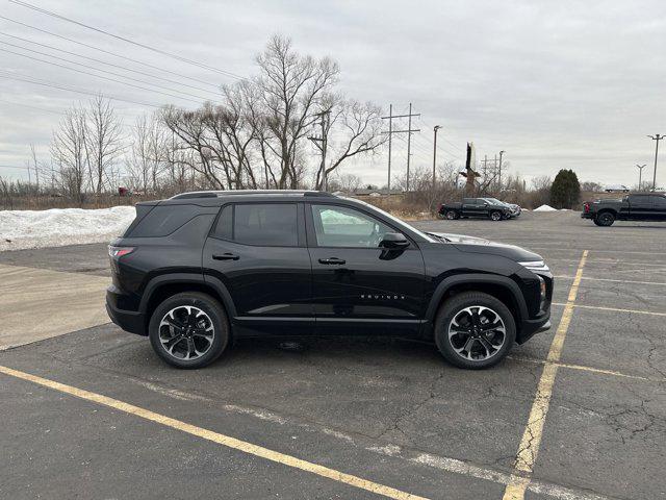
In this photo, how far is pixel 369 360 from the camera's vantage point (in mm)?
5012

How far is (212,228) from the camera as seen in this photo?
4.86 meters

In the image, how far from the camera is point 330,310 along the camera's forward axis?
4.71 m

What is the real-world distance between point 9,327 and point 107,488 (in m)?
4.52

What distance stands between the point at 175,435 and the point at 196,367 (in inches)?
51.6

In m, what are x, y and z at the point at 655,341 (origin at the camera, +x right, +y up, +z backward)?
(3.82, -1.08, -5.70)

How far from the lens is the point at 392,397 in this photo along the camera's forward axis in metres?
4.14

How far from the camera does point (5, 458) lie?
3184 mm

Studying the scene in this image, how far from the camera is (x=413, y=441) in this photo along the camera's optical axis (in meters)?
3.43

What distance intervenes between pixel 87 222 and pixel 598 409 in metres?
18.3

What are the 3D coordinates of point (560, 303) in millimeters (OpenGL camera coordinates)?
(3636, -857, -7699)

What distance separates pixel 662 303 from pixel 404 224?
544cm

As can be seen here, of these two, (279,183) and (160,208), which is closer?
(160,208)

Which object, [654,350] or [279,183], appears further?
[279,183]

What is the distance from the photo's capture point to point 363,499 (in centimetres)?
278

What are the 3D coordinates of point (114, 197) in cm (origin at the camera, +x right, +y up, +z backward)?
(-1499, 361, -3309)

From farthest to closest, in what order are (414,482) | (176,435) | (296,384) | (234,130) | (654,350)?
(234,130) > (654,350) > (296,384) > (176,435) > (414,482)

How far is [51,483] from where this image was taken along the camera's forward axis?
2920mm

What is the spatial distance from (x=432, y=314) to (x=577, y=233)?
20110 mm

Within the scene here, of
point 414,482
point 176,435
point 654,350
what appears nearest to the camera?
point 414,482

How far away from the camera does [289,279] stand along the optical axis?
15.4ft

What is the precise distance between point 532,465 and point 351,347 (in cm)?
258

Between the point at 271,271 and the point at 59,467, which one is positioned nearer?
the point at 59,467
